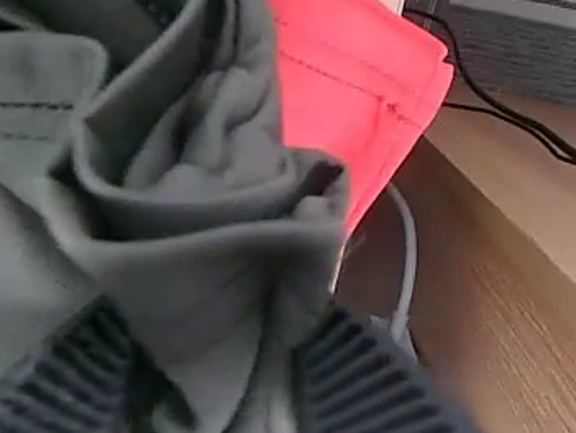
straight-line distance the spot at pixel (555,58) to the red shirt seen at (310,12): 88 cm
straight-line distance the spot at pixel (530,74) to the spot at pixel (511,278): 66 cm
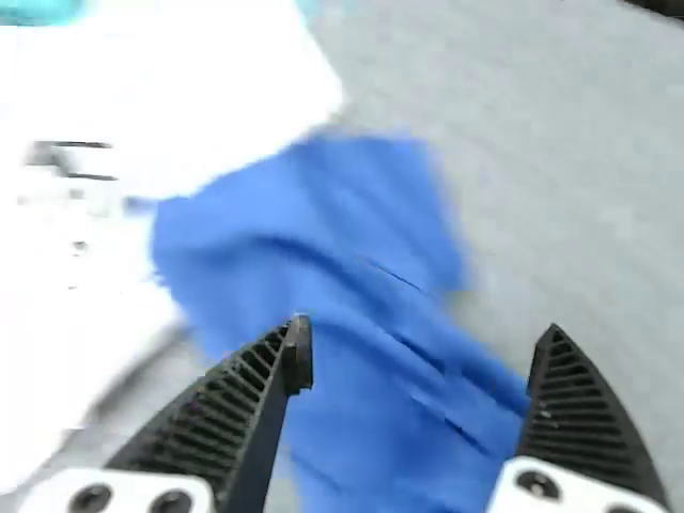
straight-line distance the white shirt seen at (161,96) to the blue shirt seen at (353,268): 16 cm
straight-line distance the spot at pixel (363,379) to the spot at pixel (390,325): 3 cm
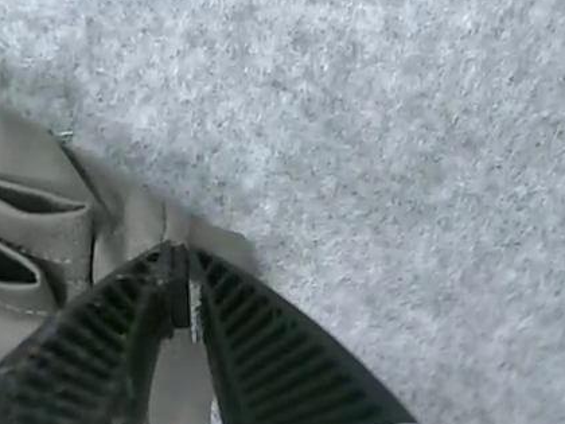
straight-line distance the spot at pixel (297,331) to the spot at pixel (205,193): 6 cm
straight-line distance the spot at pixel (310,74) to the spot at pixel (557,393): 12 cm
